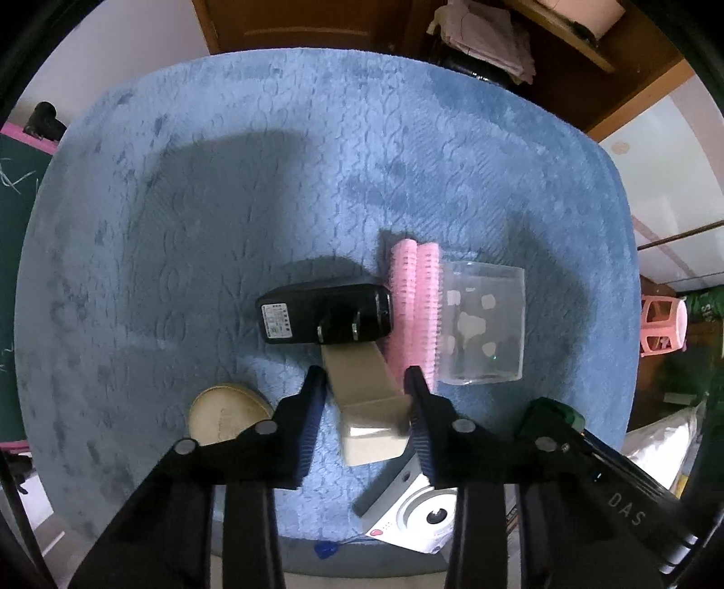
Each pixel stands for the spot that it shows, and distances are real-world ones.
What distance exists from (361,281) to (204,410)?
0.103 metres

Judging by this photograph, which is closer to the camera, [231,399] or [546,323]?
[231,399]

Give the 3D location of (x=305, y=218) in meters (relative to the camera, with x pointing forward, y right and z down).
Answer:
(0.145, -0.031, -0.046)

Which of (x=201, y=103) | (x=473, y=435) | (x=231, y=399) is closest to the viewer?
(x=473, y=435)

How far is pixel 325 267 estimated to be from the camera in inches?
5.68

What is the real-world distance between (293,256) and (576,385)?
21.4cm

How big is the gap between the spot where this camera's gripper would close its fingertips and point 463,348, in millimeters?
60

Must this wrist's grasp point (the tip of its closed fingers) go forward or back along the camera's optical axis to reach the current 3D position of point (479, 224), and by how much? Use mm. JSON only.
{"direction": "forward", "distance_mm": 25}

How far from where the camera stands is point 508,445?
0.066 meters

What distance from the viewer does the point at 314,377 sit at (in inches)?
4.30

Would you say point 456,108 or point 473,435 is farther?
point 456,108

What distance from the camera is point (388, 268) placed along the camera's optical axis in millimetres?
147

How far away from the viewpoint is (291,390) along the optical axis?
13.7cm

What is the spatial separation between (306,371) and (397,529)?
10.6cm

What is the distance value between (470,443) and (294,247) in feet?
0.401

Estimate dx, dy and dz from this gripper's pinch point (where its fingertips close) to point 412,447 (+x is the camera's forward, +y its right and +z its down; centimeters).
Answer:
(1.0, 2.8, 4.6)

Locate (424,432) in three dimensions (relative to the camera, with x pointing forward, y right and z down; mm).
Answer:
(80, 19, 41)

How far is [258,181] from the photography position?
144 millimetres

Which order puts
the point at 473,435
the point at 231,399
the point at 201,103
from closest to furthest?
the point at 473,435 → the point at 231,399 → the point at 201,103

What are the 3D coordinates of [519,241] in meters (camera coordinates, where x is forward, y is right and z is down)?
(0.158, 0.101, -0.040)

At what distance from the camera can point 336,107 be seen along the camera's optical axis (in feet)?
0.500

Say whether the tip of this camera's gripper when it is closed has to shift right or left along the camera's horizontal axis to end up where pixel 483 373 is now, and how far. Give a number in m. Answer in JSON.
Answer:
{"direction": "right", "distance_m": 0.070}

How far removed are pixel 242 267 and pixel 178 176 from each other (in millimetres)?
83

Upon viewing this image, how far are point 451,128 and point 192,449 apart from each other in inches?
8.73

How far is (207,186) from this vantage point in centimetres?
14.0

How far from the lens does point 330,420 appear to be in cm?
13.8

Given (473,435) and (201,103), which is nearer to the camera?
(473,435)
